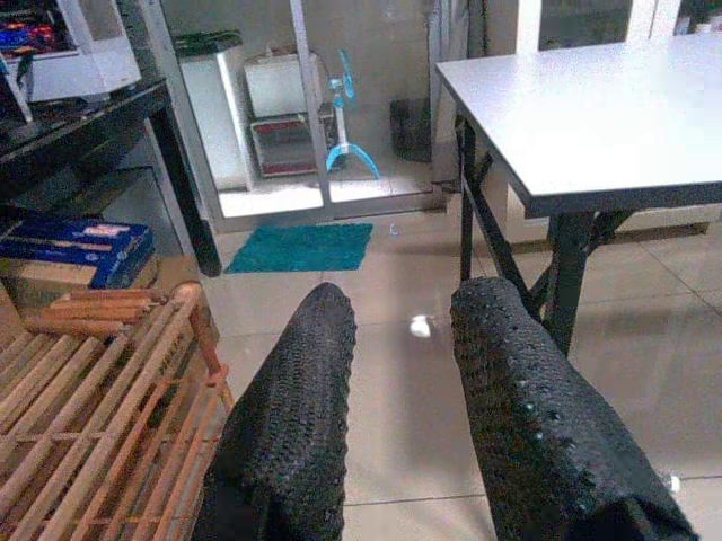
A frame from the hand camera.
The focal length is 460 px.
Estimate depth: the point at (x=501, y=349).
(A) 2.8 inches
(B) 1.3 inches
(A) 2.8 inches
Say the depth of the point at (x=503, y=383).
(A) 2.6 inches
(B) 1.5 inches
(A) 2.6 inches
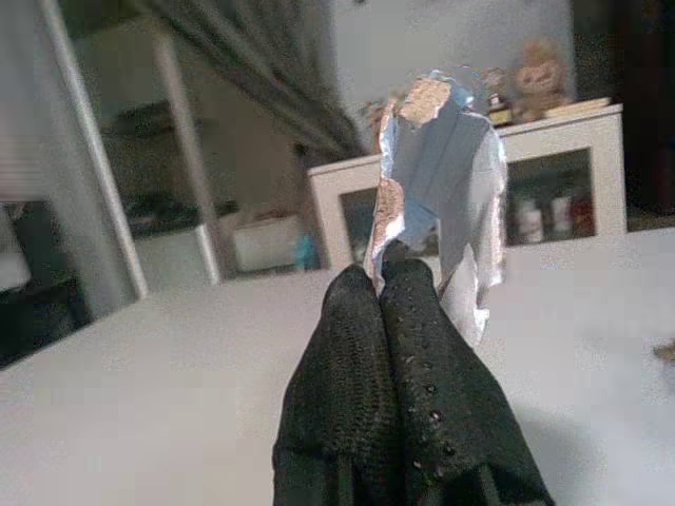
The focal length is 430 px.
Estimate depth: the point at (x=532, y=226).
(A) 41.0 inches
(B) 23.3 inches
(A) 41.0 inches
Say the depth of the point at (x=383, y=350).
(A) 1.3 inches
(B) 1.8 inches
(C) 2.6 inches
(C) 2.6 inches
